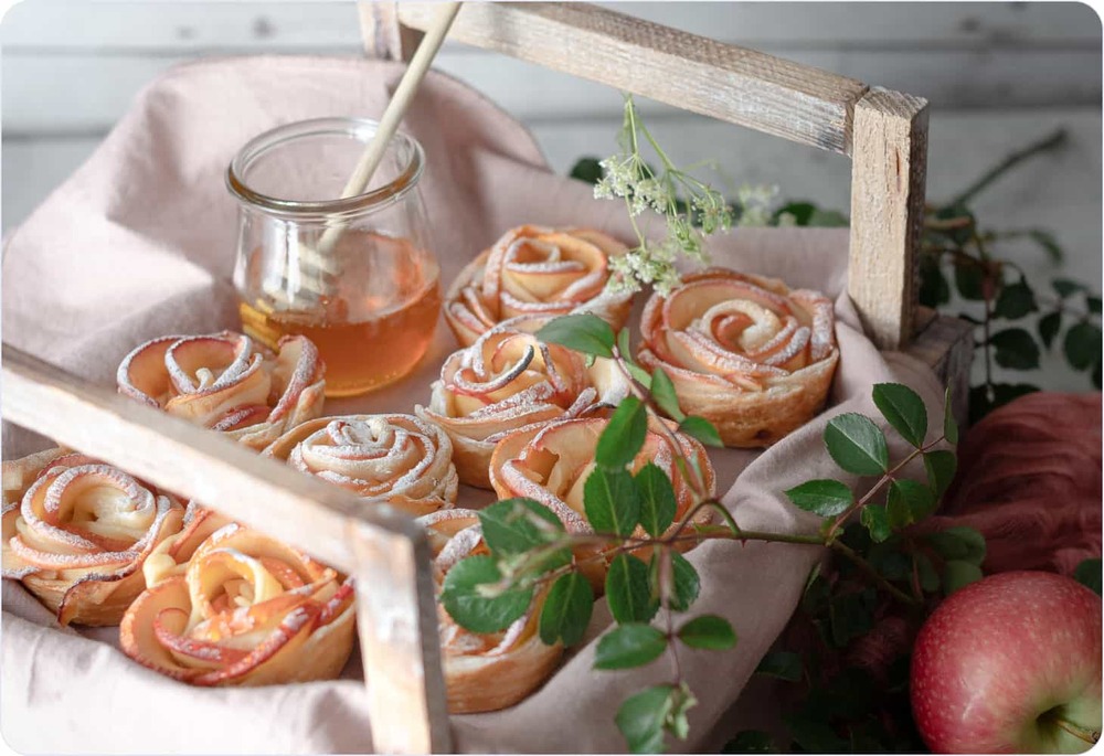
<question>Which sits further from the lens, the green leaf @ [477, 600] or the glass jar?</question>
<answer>the glass jar</answer>
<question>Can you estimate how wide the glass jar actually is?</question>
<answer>3 in</answer>
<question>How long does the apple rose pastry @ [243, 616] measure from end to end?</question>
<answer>3 in</answer>
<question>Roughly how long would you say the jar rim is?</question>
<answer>3 in</answer>
